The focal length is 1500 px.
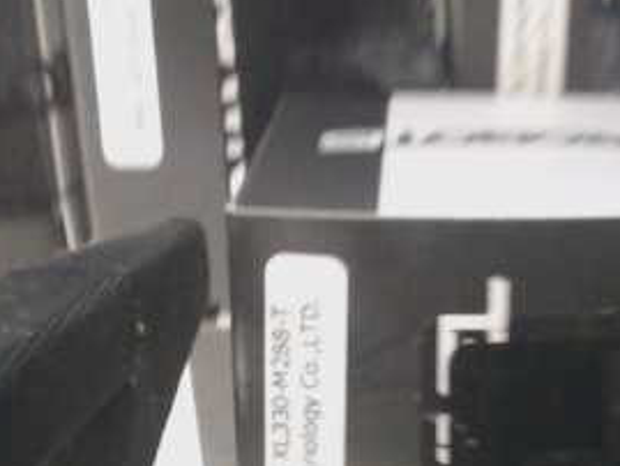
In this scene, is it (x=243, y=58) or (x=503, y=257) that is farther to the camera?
(x=243, y=58)

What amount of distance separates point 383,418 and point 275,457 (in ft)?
0.04

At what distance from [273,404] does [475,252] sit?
2.6cm

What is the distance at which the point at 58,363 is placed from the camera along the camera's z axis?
11.8 cm

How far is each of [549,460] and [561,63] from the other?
6.2 cm

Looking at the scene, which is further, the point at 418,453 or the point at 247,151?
the point at 247,151

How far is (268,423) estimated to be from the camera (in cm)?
15.4

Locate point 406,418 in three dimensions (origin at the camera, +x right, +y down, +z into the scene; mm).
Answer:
(10, 19, 152)

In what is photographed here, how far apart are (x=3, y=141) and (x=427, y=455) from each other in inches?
3.04

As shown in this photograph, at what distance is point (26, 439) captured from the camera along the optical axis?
11.3 cm

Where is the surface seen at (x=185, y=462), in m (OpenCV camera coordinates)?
(-0.017, 0.032, 0.215)

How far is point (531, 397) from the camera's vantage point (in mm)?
151

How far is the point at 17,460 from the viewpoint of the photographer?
0.11m

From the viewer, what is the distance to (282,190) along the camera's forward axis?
6.07 inches

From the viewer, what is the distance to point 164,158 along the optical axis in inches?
7.80

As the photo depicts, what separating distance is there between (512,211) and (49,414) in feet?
0.17

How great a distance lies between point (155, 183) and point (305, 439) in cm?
5.7

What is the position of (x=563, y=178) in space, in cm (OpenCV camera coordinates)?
(2.7, -0.6, 15.7)

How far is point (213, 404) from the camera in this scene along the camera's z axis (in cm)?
21.1

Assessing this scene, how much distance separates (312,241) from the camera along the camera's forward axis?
147 mm
